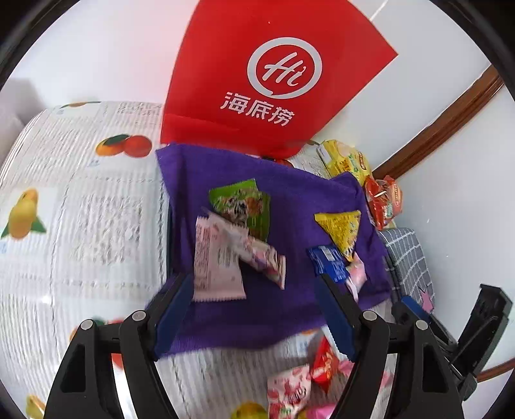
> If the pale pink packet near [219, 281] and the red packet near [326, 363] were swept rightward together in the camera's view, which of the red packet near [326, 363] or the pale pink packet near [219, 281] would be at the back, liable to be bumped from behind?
the pale pink packet
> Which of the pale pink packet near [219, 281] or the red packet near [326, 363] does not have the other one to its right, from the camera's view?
the red packet
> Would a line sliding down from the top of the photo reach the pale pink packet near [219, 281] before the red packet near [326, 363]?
yes
